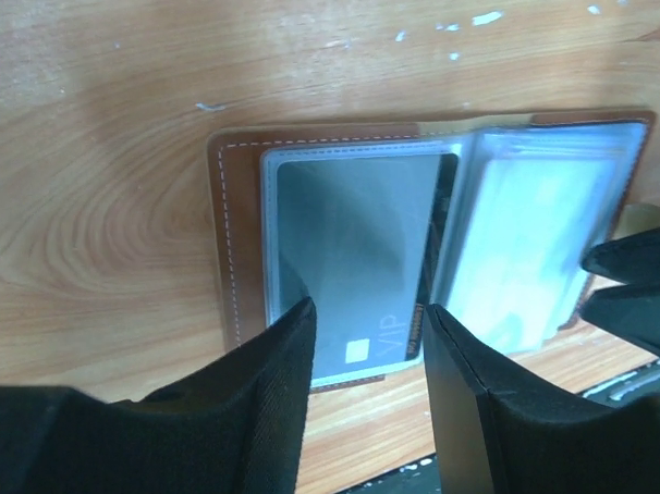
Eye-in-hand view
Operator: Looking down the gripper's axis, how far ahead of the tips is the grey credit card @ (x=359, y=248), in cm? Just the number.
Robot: 1.6
